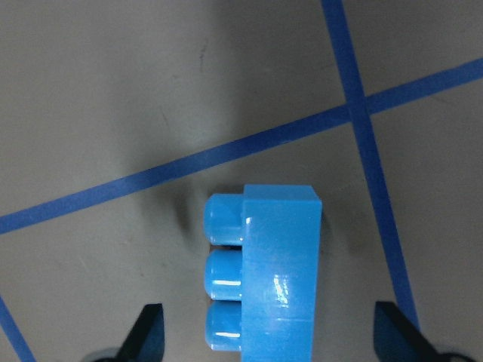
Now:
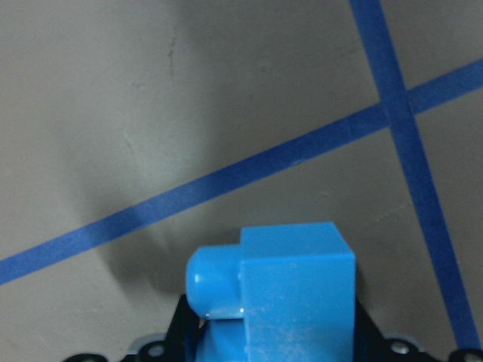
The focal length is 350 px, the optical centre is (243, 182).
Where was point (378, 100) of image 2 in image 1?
[344, 102]
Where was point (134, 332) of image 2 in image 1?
[153, 262]
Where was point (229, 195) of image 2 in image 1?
[233, 162]
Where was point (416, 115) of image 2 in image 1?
[370, 115]
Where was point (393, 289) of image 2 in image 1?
[348, 243]
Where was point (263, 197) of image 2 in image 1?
[258, 165]
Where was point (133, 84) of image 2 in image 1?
[173, 76]
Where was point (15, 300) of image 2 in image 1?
[66, 230]
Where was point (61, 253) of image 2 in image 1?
[106, 196]
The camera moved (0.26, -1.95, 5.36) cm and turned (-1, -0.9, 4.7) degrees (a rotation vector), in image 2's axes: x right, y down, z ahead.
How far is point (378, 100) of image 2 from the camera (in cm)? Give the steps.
Match in image 1: (344, 102)
Lens distortion: small
With the camera's turn undone = (344, 102) rotated by (1, 0.9, -4.7) degrees = (343, 87)
Disparity in x = 343 - 378 = -35 px
Pixels from centre = 343 - 243 = 100 px
Depth = (focal length * move right - pixels from centre * move ahead) / disparity = (350 * 0.26 - 100 * 5.36) / (-35) = (91 - 536) / (-35) = -445 / (-35) = 12.7 cm
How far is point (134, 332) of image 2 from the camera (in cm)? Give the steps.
Match in image 1: (153, 262)
Lens distortion: small
With the camera's turn undone = (153, 262) rotated by (1, 0.9, -4.7) degrees = (166, 262)
Disparity in y = 262 - 332 = -70 px
Pixels from centre = 262 - 182 = 80 px
Depth = (focal length * move down - pixels from centre * move ahead) / disparity = (350 * (-1.95) - 80 * 5.36) / (-70) = (-682.5 - 428.8) / (-70) = -1111.3 / (-70) = 15.9 cm
